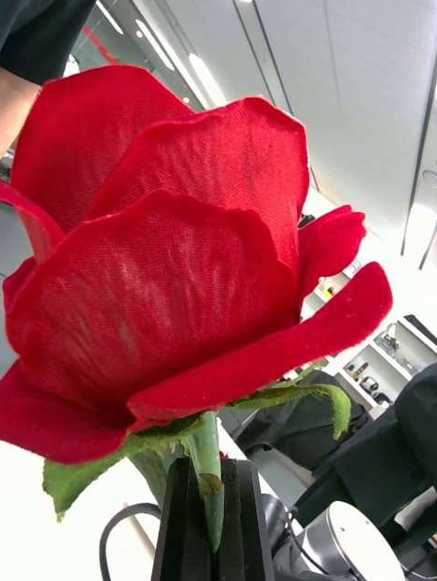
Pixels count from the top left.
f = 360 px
From the lens, the spot at pixel [307, 458] is about 190 cm away.
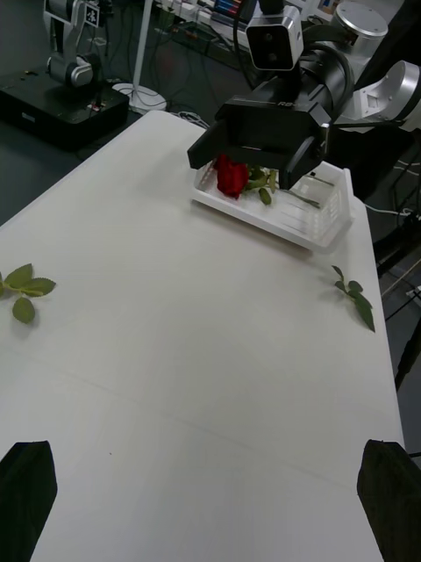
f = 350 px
From the lens, the red flower @ [232, 174] is about 79 cm away.
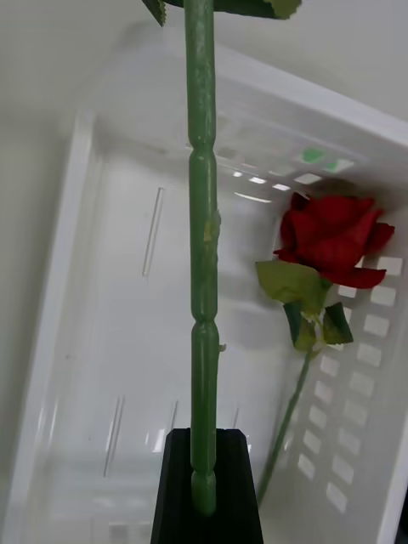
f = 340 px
From the lens, the spot at pixel [288, 286] is about 26 cm away.
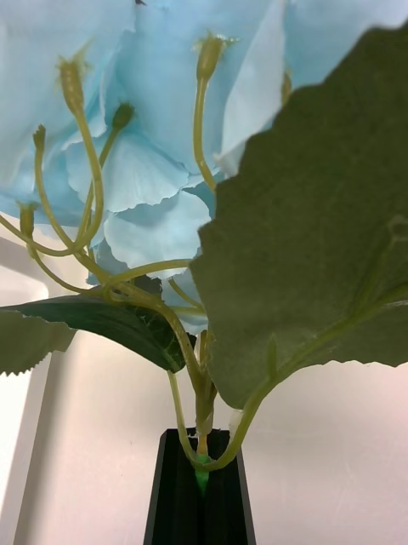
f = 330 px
From the lens, the spot at pixel [300, 382] is about 28 cm away.
